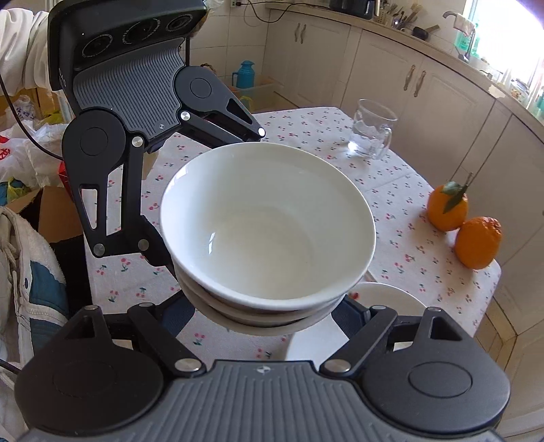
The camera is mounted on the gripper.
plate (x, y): column 395, row 302
